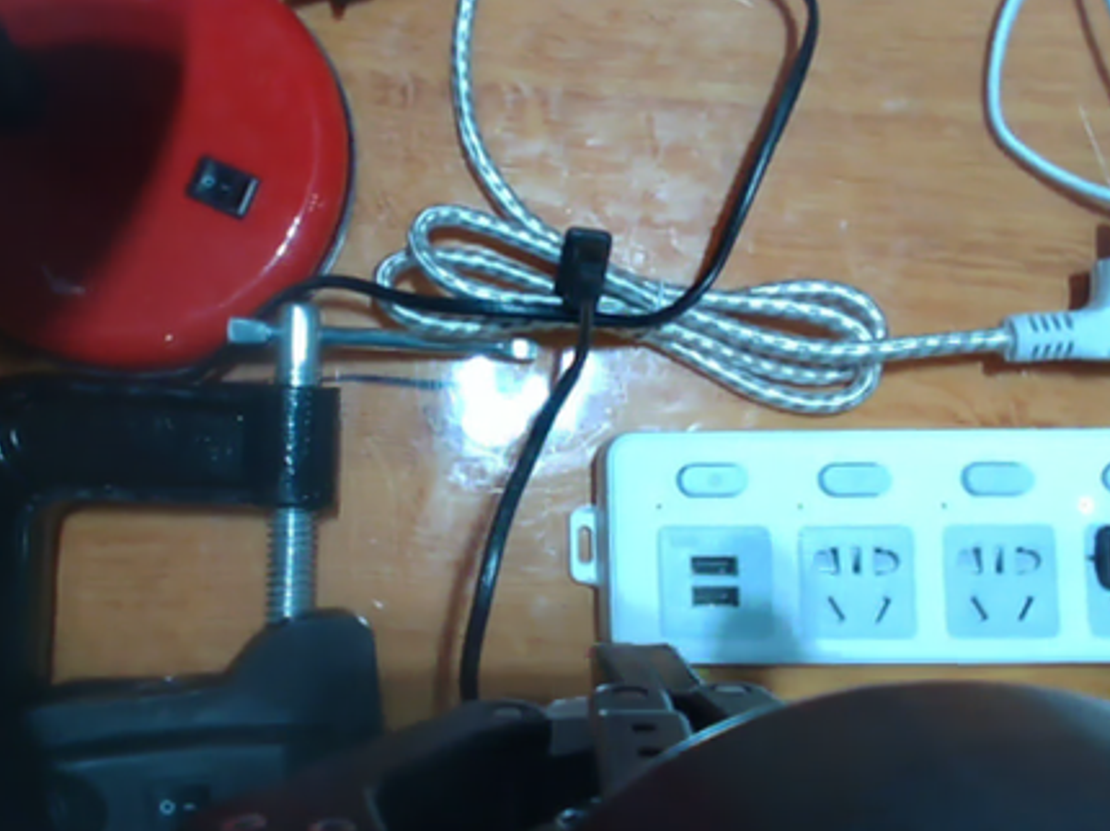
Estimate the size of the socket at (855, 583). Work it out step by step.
Physical span ≈ 3.3 cm
Edges: (801, 583), (915, 583)
Span in the image = 915 - 801 = 114 px
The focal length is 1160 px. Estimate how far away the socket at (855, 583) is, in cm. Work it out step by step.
Distance from the camera = focal length * physical span / span in the image = 1160 * 3.3 / 114 = 33.6 cm
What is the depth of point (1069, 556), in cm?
34.8
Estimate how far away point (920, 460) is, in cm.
35.1
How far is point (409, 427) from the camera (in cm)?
38.6
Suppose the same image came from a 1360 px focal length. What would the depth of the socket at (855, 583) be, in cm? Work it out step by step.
Distance from the camera = focal length * physical span / span in the image = 1360 * 3.3 / 114 = 39.4 cm
